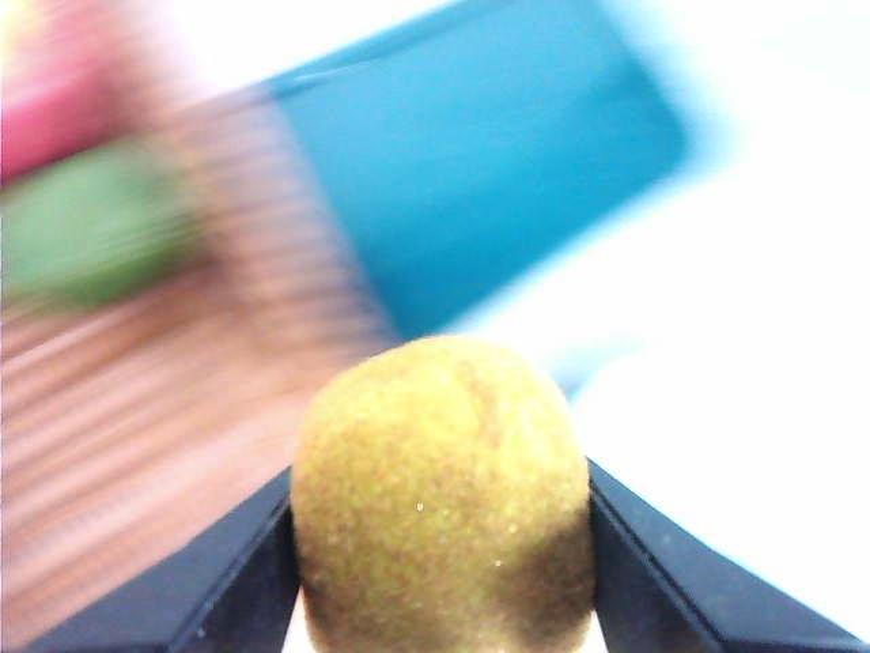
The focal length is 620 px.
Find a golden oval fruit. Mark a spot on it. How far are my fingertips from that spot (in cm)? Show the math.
Where the fingertips would meet: at (450, 475), depth ~ 12.3 cm
Golden oval fruit: at (443, 490), depth ~ 8.5 cm
Forward = object depth - fingertip depth = 8.5 - 12.3 = -3.8 cm
Right of the fingertips ~ -0.1 cm
Down from the fingertips ~ -0.7 cm
Distance = sqrt(forward**2 + right**2 + down**2) = sqrt((-3.8)**2 + (-0.1)**2 + (-0.7)**2) = 3.9 cm
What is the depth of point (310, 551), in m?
0.094
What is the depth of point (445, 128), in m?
0.341
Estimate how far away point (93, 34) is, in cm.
25.3
